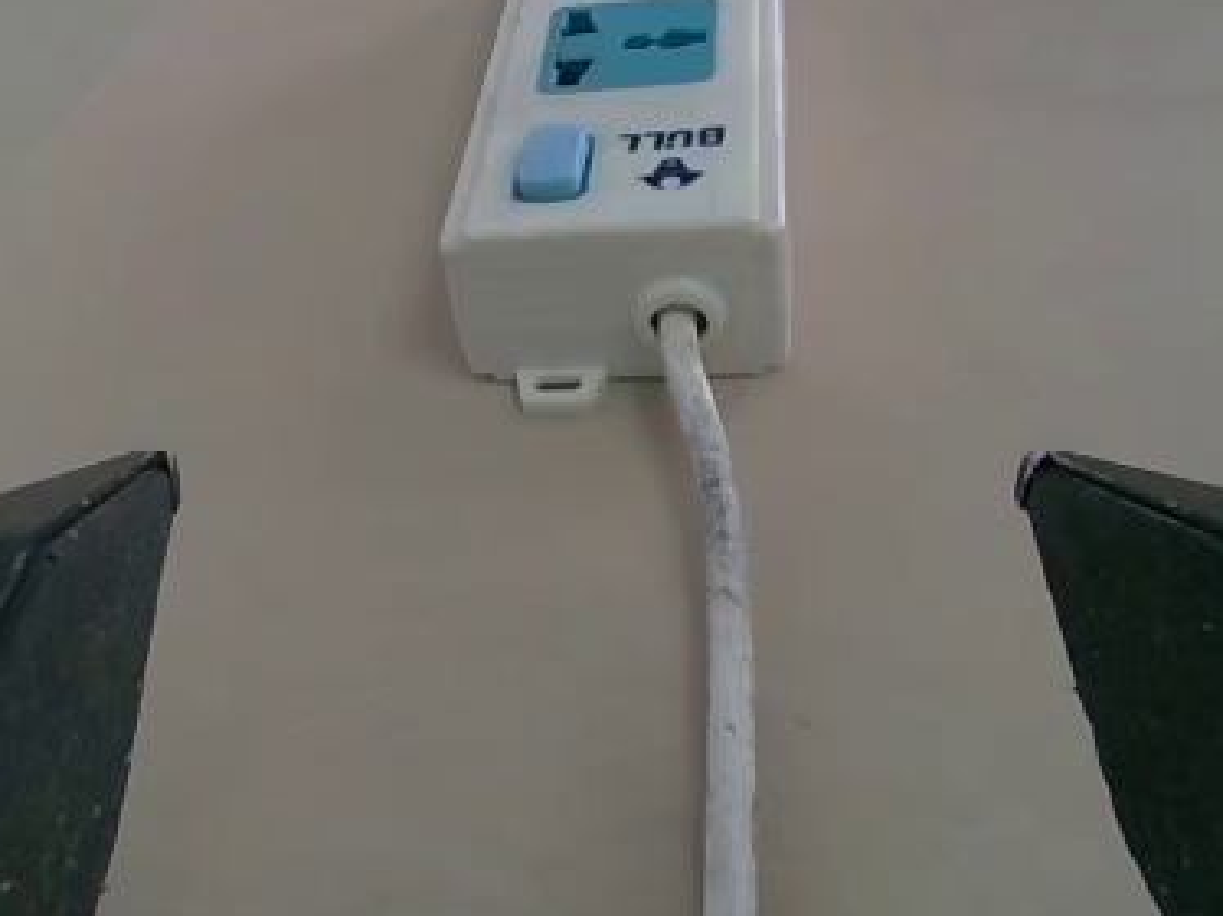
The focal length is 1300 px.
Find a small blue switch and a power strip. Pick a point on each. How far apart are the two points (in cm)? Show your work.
Small blue switch: pixel (554, 161), depth ≈ 21.2 cm
Power strip: pixel (619, 184), depth ≈ 20.9 cm
Offset in the image plane ≈ 1.1 cm
Depth offset = 21.2 − 20.9 = 0.3 cm
Distance = √(offset in the image plane² + depth offset²) = √(1.1² + 0.3²) = 1.1 cm
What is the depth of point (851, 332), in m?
0.222
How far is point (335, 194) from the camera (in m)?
0.284
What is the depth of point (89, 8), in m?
0.379
